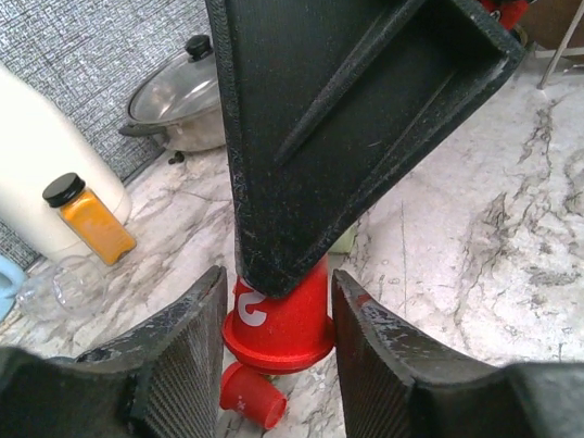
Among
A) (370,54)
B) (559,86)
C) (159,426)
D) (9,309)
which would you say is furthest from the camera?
(9,309)

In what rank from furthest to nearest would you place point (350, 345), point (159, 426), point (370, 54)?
point (350, 345), point (370, 54), point (159, 426)

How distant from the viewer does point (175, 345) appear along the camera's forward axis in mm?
81

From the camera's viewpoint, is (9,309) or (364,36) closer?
(364,36)

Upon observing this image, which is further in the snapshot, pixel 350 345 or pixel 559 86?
pixel 559 86

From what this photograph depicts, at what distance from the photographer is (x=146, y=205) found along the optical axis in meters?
0.560

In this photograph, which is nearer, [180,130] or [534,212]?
[534,212]

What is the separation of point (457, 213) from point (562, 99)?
0.592ft

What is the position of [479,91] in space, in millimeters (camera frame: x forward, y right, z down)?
(84, 37, -25)

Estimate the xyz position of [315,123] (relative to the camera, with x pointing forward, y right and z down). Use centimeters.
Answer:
(9.4, 0.5, -2.1)

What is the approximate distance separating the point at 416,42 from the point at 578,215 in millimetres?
304

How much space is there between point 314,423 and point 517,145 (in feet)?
1.015

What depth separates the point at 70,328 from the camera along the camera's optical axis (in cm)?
43.7

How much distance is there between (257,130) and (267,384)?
235 mm

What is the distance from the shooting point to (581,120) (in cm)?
39.5

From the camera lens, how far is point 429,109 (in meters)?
0.093

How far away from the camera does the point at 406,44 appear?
9.0cm

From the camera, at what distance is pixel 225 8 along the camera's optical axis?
0.283 feet

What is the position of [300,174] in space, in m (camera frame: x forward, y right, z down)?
(0.099, 0.002, -0.010)

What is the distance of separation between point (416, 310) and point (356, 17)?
263 millimetres

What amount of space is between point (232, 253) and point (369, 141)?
347 millimetres

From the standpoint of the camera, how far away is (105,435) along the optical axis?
53 mm

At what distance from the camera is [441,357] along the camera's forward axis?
75 millimetres
